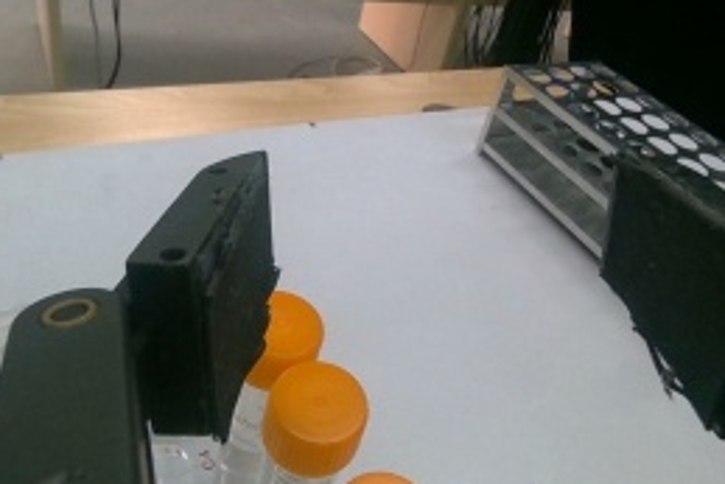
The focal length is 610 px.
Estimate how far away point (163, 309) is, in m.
0.071
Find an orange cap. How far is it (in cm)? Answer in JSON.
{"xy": [317, 407], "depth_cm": 12.2}
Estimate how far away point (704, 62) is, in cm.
121.4
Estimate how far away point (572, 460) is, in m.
0.267
